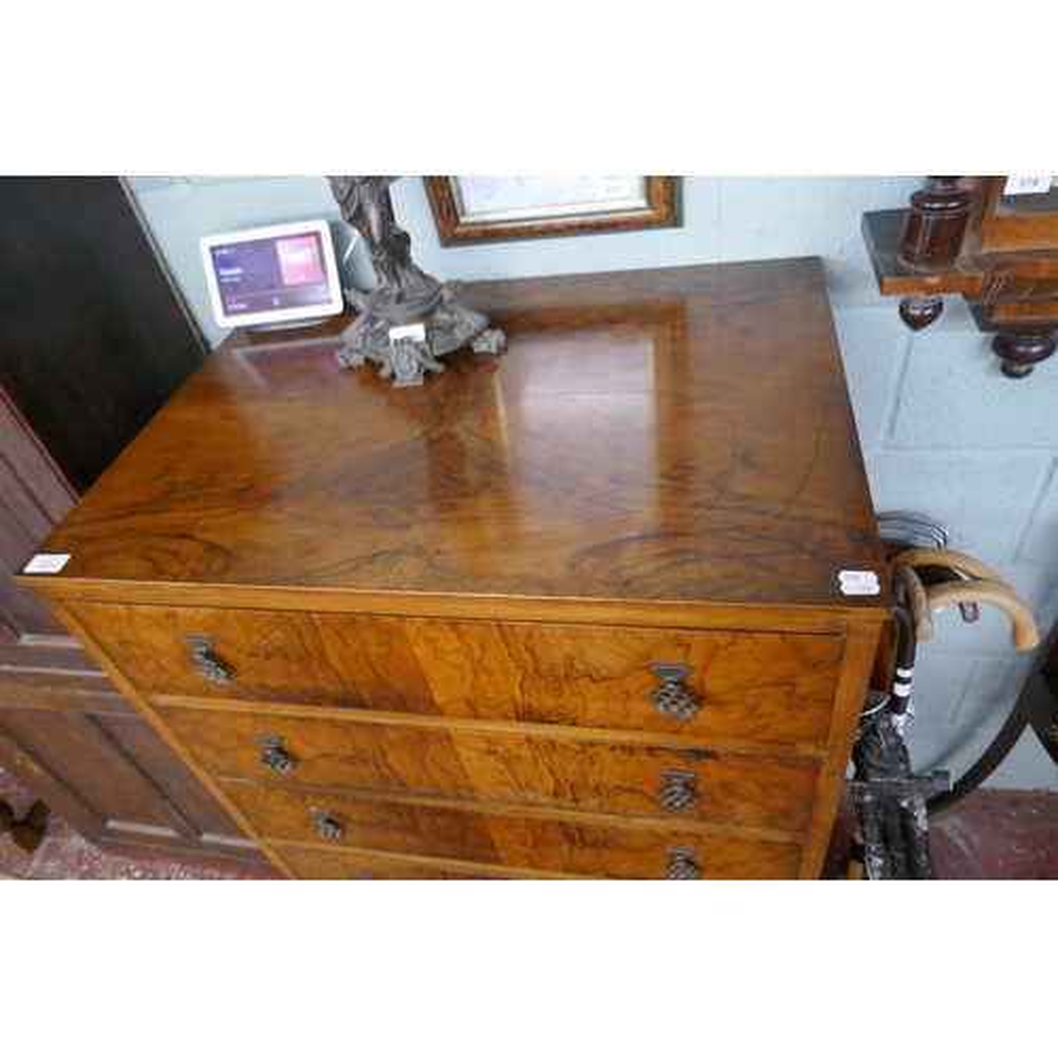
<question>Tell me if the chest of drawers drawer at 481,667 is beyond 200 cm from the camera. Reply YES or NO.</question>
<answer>NO</answer>
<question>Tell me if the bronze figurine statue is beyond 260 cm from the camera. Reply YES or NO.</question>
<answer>NO</answer>
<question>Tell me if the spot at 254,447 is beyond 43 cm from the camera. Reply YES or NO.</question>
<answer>YES</answer>
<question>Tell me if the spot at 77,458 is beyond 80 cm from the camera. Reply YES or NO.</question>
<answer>YES</answer>
